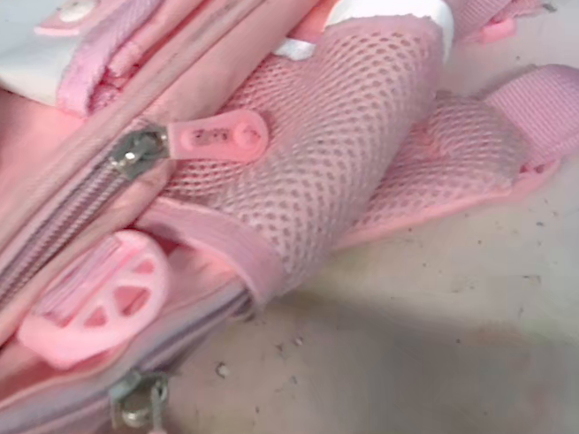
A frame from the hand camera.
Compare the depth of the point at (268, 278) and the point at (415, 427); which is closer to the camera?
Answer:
point at (268, 278)
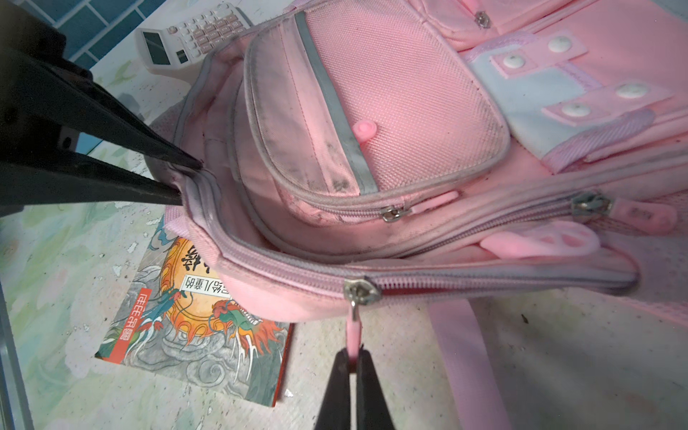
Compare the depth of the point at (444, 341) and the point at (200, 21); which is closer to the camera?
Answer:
point at (444, 341)
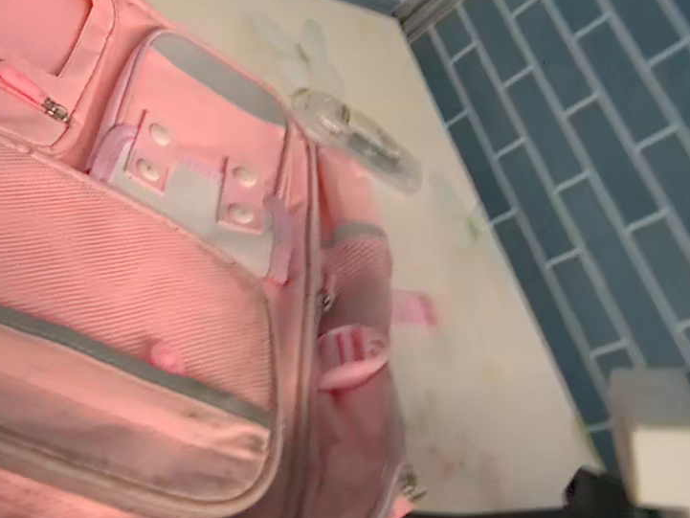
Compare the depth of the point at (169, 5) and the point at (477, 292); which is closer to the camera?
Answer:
point at (169, 5)
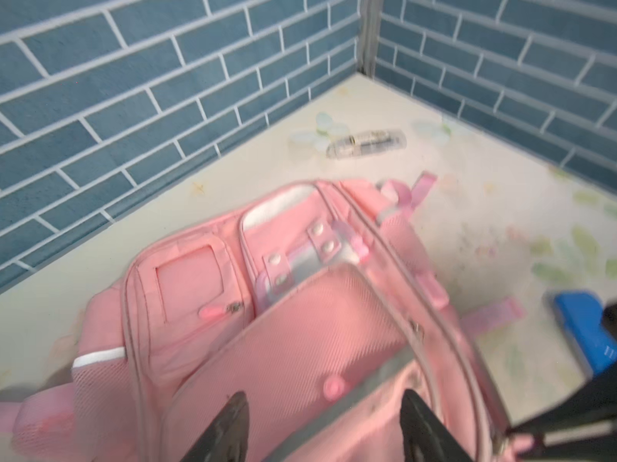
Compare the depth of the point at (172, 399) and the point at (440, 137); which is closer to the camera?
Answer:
point at (172, 399)
